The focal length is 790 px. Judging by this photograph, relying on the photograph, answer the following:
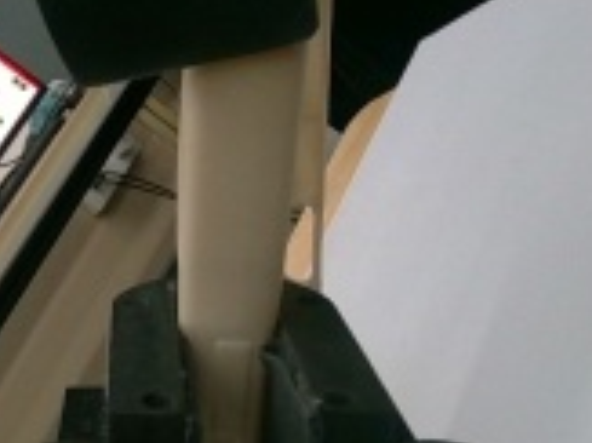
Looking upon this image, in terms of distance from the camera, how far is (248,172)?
85 millimetres

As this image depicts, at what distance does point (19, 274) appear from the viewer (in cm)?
111.4

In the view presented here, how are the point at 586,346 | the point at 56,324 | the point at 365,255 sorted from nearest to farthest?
1. the point at 586,346
2. the point at 365,255
3. the point at 56,324

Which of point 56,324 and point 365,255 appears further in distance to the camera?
point 56,324

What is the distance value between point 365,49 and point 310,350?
149.4cm

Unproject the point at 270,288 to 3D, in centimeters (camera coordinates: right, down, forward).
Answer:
(-0.3, 0.8, 9.2)

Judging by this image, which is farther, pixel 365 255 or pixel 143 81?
pixel 143 81

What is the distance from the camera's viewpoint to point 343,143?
681mm

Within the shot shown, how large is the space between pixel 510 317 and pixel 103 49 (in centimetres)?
29.6

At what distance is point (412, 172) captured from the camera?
1.628ft

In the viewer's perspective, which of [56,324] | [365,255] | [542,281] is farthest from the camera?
[56,324]

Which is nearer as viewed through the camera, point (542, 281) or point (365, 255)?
point (542, 281)

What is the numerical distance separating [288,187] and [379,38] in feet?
4.905

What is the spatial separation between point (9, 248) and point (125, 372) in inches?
53.61

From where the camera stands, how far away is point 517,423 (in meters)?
0.301

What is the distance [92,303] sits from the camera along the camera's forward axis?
1490 millimetres

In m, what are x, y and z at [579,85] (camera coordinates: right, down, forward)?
(0.130, -0.063, 0.416)

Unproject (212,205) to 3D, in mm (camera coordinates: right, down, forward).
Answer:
(-9, -2, 86)

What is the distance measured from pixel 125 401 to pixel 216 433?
22 millimetres

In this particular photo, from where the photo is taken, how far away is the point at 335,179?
63.7cm

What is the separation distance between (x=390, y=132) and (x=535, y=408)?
29.0 centimetres

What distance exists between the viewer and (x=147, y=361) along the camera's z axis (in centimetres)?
8.7

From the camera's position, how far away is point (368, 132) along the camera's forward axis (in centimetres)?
64.5
